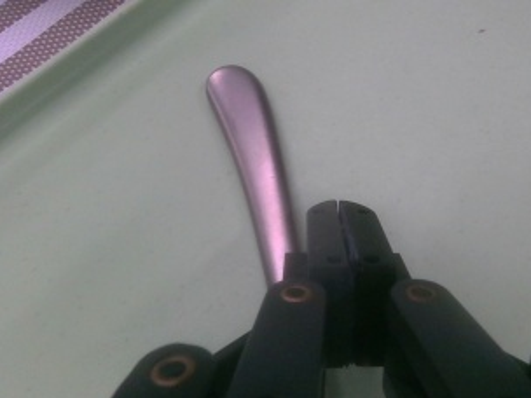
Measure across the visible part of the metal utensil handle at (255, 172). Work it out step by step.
Actual size ≈ 1.4 cm
Endpoints: (239, 178), (282, 164)
Apparent size = sqrt((282 - 239)^2 + (178 - 164)^2) = 45 px
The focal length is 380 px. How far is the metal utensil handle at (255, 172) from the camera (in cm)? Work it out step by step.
Depth = focal length * actual size / apparent size = 380 * 1.4 / 45 = 11.8 cm
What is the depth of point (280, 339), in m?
0.058
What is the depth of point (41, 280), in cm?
11.1
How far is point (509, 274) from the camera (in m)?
0.113
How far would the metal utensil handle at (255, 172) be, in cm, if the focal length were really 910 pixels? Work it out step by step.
Depth = focal length * actual size / apparent size = 910 * 1.4 / 45 = 28.3 cm
